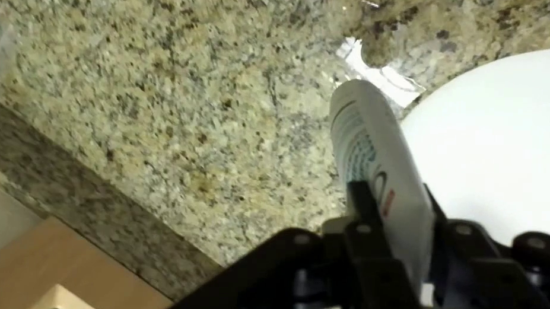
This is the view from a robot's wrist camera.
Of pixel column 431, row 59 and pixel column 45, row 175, pixel column 431, row 59 is lower.
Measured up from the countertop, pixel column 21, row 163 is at 0.05 m.
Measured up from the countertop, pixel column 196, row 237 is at 0.00 m.
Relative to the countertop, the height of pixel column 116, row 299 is 0.11 m.
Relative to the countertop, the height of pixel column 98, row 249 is 0.08 m.
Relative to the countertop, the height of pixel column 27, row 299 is 0.16 m.
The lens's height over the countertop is 0.38 m.
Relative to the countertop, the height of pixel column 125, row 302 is 0.11 m.
